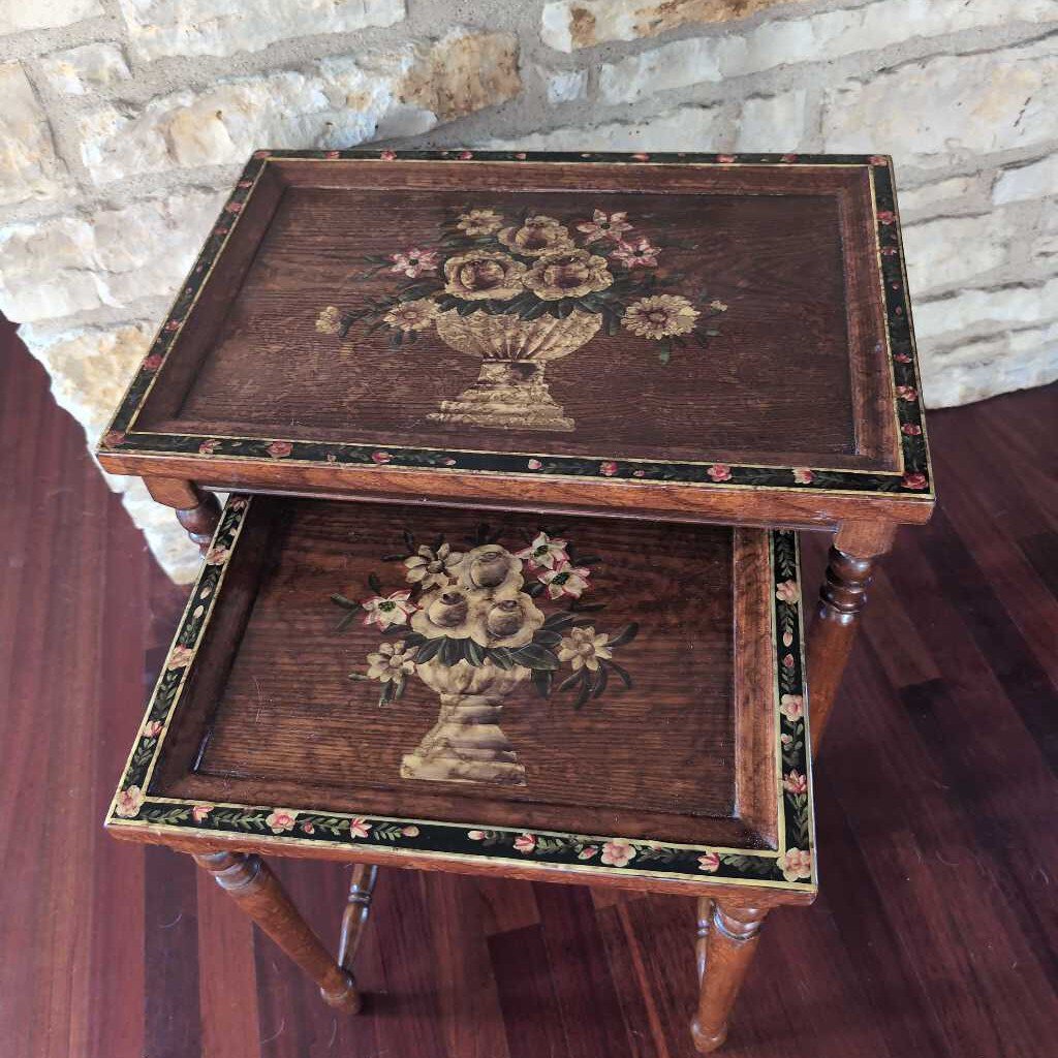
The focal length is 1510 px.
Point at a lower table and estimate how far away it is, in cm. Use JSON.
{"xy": [488, 713], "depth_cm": 98.5}
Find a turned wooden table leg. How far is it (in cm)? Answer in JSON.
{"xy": [840, 614], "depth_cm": 105.7}
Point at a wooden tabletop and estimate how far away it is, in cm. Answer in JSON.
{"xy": [549, 336], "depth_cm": 103.6}
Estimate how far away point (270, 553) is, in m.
1.083
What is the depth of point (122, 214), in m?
1.234
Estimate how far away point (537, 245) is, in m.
1.100
